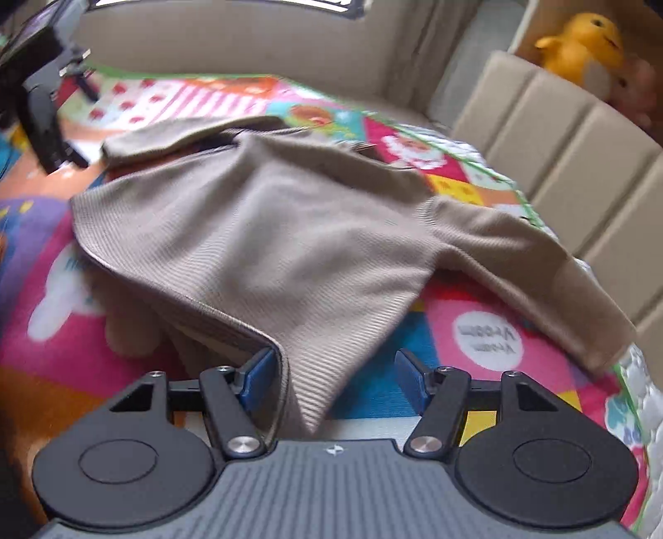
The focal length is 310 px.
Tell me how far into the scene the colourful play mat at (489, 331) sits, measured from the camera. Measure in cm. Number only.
27.2
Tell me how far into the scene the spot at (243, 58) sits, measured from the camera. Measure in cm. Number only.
107.8
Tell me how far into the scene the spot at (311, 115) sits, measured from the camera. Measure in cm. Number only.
45.1
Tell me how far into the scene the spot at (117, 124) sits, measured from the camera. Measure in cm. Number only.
29.8
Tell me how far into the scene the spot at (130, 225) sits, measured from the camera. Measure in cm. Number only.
16.4
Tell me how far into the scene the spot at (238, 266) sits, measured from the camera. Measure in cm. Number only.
16.7
